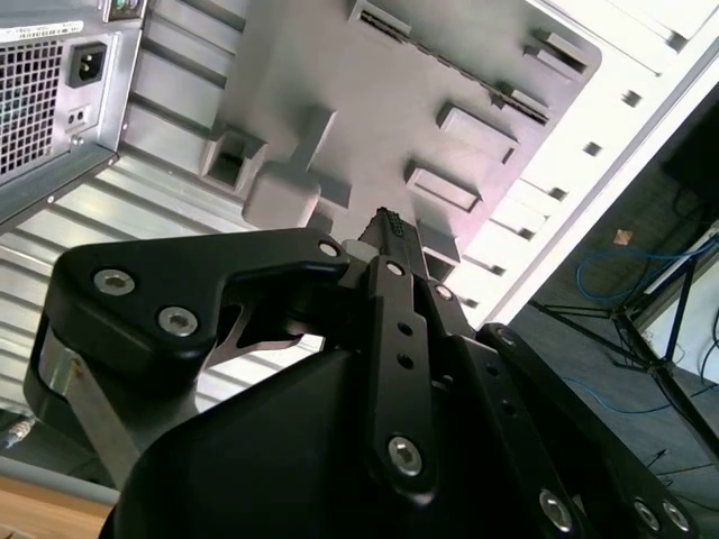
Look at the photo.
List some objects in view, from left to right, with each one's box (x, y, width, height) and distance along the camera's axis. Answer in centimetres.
silver metal computer case: [0, 0, 146, 231], 25.3 cm
black metal tripod: [529, 249, 190, 216], 112.6 cm

